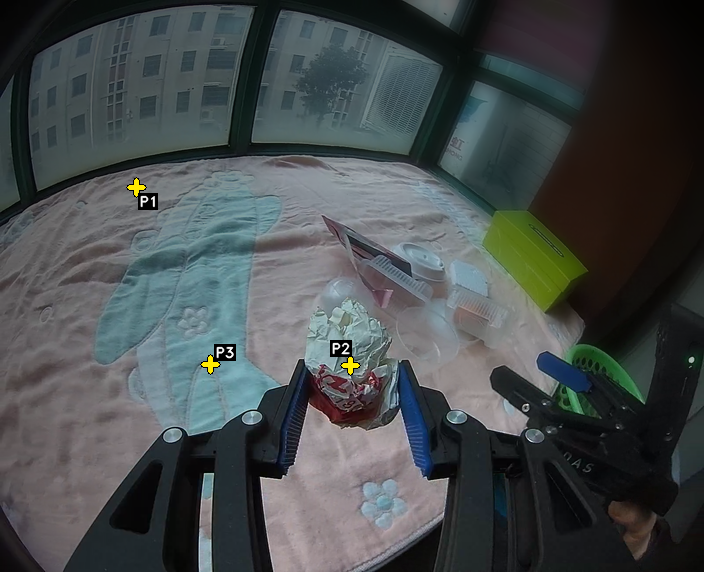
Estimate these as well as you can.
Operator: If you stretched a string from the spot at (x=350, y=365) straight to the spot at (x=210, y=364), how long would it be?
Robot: 16.6 centimeters
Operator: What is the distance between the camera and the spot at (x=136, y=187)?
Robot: About 36.6 centimeters from the camera.
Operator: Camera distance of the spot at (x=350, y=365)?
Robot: I'd estimate 10.8 centimeters.
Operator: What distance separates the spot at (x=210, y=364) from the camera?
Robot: Around 21.4 centimeters.
